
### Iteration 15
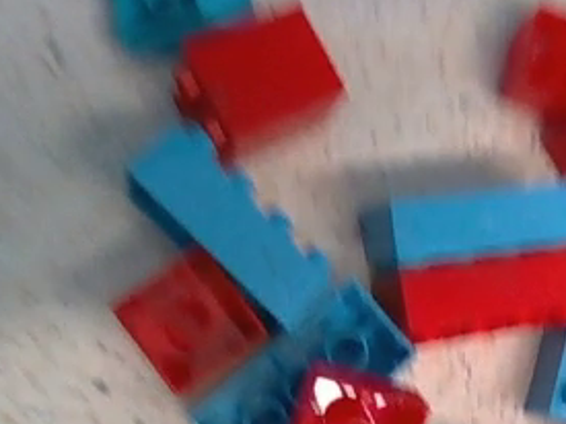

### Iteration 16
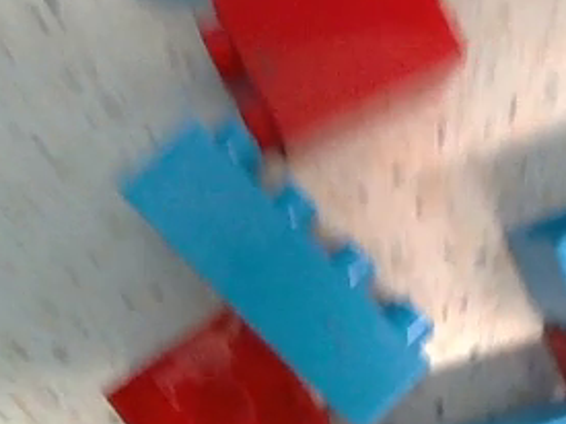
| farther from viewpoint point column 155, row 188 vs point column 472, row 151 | Point column 472, row 151 |
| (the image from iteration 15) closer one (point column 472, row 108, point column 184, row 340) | Point column 184, row 340 |
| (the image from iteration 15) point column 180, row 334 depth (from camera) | 0.23 m |
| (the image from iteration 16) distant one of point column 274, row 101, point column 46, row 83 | Point column 46, row 83 |
